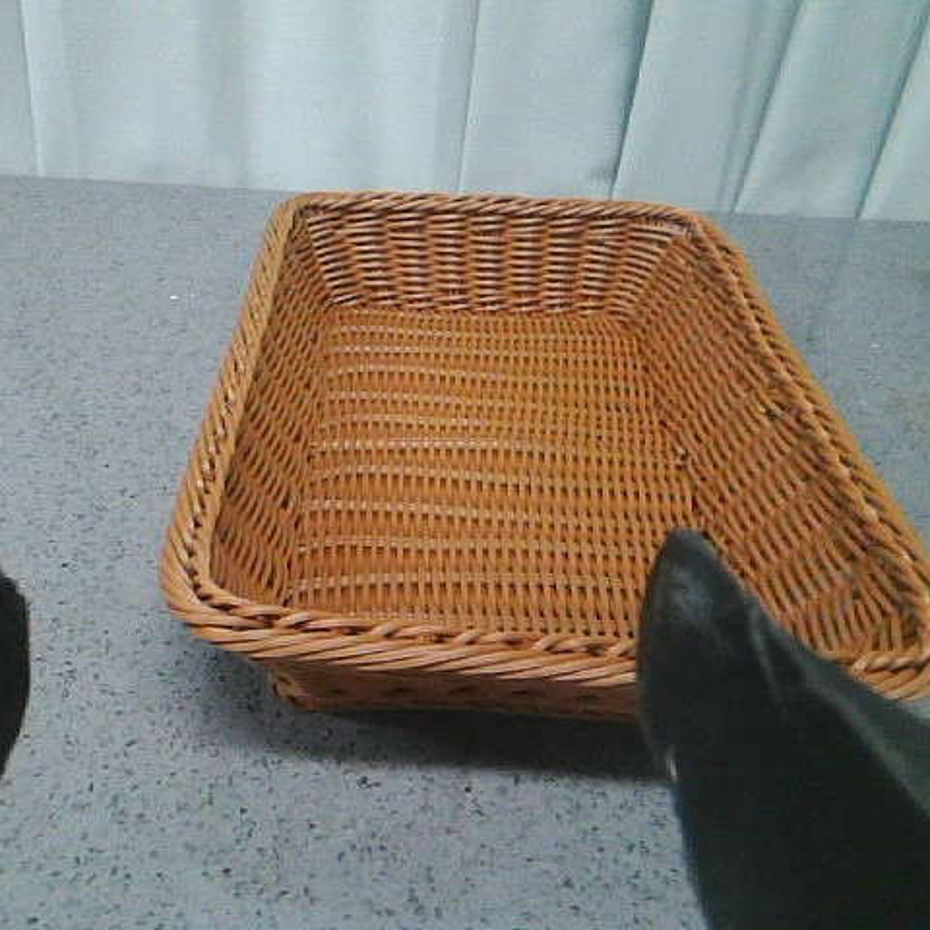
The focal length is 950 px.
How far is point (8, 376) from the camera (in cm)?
49.0
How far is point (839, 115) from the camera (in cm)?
68.0
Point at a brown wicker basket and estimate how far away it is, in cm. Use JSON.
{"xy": [512, 638], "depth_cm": 26.9}
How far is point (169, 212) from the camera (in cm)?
67.4
